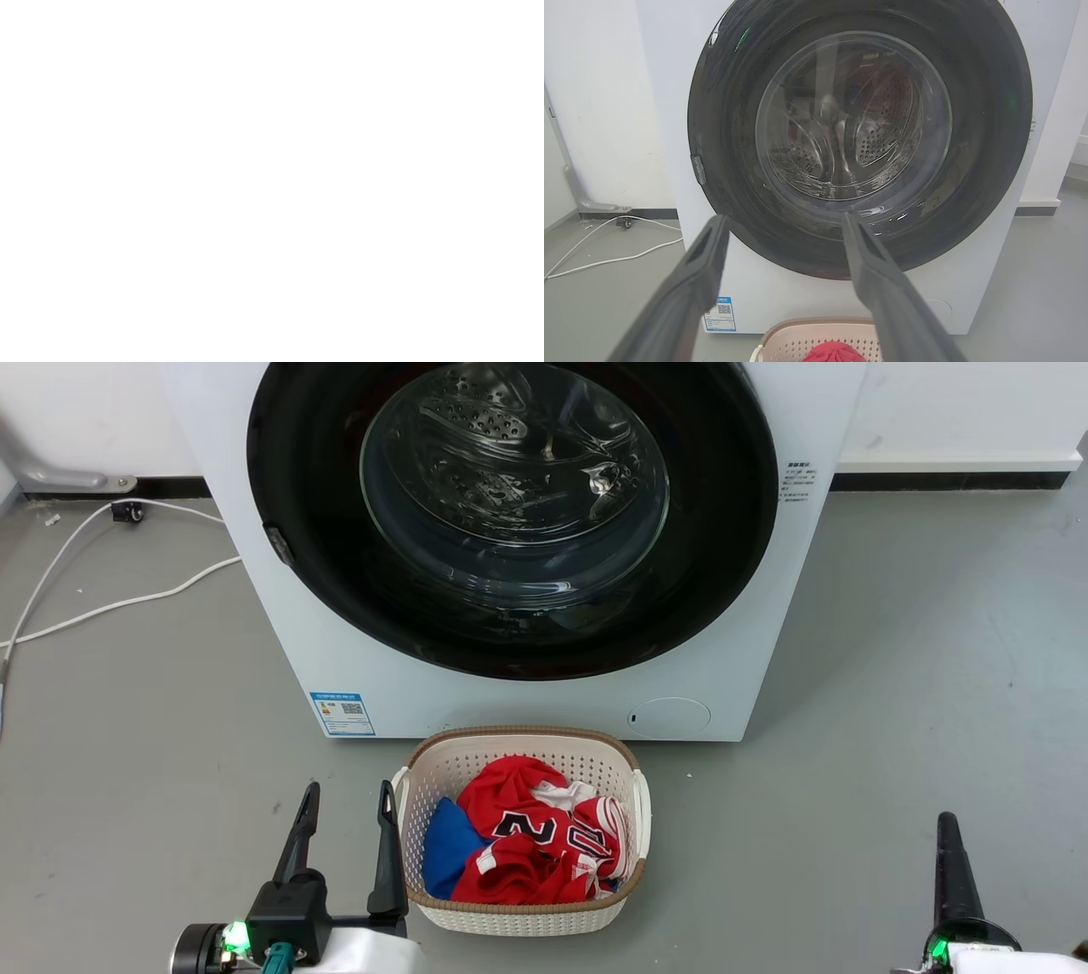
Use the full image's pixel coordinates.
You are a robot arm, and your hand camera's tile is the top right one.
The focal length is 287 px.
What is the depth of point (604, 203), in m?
1.174
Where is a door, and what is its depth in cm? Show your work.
Location: (719, 116)
Opposite edges: (688, 139), (1027, 139)
Size in pixels = 1027 - 688 = 339 px
Actual size ≈ 48.6 cm
Depth = focal length * actual size / size in pixels = 287 * 48.6 / 339 = 41.1 cm
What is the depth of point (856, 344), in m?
0.562
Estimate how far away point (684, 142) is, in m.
0.453
